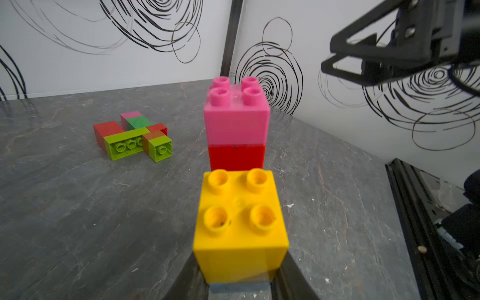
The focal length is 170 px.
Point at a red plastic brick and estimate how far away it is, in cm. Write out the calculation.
Position in the image: (230, 157)
Opposite edges: (209, 158), (264, 157)
Size in pixels = sqrt((264 - 209)^2 + (158 - 157)^2) = 55 px
True size ≈ 3.1 cm
Depth = focal length * true size / size in pixels = 170 * 3.1 / 55 = 9.6 cm
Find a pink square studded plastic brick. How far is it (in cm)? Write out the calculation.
Position in the image: (235, 108)
Opposite edges: (203, 111), (270, 110)
Size in pixels = sqrt((270 - 203)^2 + (111 - 110)^2) = 67 px
True size ≈ 3.1 cm
Depth = focal length * true size / size in pixels = 170 * 3.1 / 67 = 7.9 cm
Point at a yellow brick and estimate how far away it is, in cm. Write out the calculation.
Position in the image: (240, 240)
Opposite edges: (196, 227), (284, 224)
Size in pixels = sqrt((284 - 196)^2 + (227 - 224)^2) = 88 px
True size ≈ 3.3 cm
Depth = focal length * true size / size in pixels = 170 * 3.3 / 88 = 6.4 cm
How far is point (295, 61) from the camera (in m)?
0.63
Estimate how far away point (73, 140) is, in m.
0.28
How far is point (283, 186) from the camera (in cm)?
32.1
